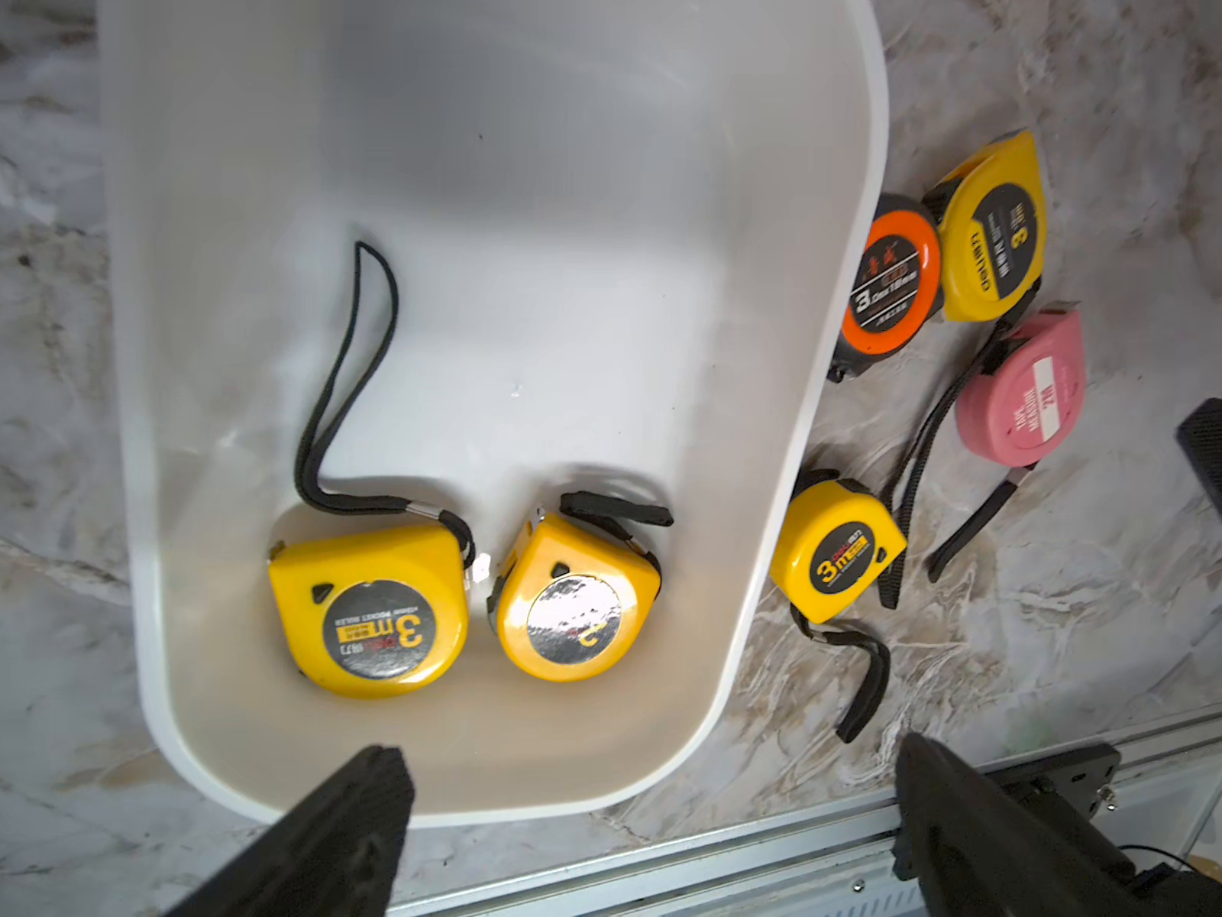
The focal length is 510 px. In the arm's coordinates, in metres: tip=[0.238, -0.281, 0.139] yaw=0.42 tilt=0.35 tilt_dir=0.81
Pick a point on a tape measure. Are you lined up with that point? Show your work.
Tape measure: pixel (577, 587)
Spot straight below the gripper: (563, 529)
Gap right in the image: about 0.004 m
Gap up in the image: about -0.020 m
Image right, in the arm's axes = (cos(yaw), sin(yaw)) = (cos(0.42), sin(0.42)) = (0.913, 0.408)
Image up, in the arm's axes = (-sin(yaw), cos(yaw)) = (-0.408, 0.913)
Move = gap right * image right + gap up * image up = 0.004 * (0.913, 0.408) + (-0.020) * (-0.408, 0.913) = (0.012, -0.017) m
Target = tip + move = (0.238, -0.281) + (0.012, -0.017) = (0.250, -0.298) m
Length of the move = sqrt(0.012^2 + (-0.017)^2) = 0.021 m
Lined up (within 0.02 m)? 0.021 >= 0.02, so no
